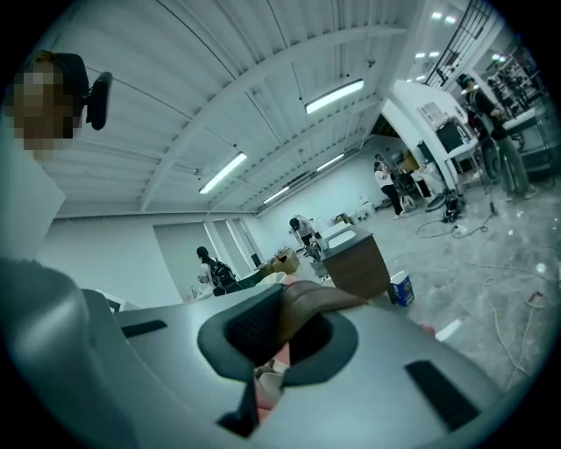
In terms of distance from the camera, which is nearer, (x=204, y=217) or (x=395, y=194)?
(x=395, y=194)

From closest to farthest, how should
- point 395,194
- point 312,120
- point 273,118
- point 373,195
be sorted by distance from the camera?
point 273,118, point 312,120, point 395,194, point 373,195

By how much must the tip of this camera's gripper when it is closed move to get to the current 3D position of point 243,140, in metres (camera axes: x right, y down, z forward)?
(-0.678, -1.510, 2.001)

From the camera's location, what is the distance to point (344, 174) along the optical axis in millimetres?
4087

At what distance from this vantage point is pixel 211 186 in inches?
91.13

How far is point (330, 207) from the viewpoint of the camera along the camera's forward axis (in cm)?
428.4

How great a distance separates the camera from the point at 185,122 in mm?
1214

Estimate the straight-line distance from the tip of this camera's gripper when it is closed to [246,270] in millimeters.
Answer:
4265

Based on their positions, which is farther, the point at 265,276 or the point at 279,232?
the point at 279,232

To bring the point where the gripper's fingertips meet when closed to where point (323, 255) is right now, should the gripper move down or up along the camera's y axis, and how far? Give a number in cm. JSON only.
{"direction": "down", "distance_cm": 25.0}

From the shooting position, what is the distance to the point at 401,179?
2589mm

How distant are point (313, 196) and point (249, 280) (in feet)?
10.589

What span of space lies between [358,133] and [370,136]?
25.65 inches

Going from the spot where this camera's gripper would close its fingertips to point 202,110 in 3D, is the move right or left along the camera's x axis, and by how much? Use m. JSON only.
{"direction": "left", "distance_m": 0.944}

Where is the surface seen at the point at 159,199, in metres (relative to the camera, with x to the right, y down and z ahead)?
(-2.520, -0.455, 2.120)

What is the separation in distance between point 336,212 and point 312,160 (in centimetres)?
192.0

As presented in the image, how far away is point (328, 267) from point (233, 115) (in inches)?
88.01

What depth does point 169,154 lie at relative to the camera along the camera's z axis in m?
1.369

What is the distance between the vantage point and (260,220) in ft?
15.726

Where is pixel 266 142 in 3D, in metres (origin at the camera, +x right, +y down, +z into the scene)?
(-0.313, -1.623, 2.456)

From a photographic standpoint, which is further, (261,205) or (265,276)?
(261,205)

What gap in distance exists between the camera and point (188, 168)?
6.454 ft

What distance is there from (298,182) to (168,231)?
3955mm

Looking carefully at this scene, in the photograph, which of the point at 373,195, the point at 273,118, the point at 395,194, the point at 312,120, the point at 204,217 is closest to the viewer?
the point at 273,118

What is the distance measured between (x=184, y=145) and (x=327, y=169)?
160.19 inches

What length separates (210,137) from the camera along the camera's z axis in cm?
167.2

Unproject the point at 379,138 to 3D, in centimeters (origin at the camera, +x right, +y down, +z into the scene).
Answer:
(348.5, -294.5, 359.4)
